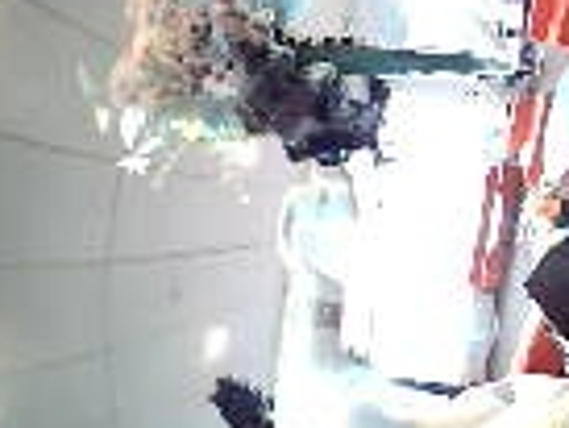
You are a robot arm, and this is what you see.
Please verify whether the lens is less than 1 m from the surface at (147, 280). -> No.
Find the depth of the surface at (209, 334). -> 2.87 m.
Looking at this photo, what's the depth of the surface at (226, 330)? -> 3.04 m.
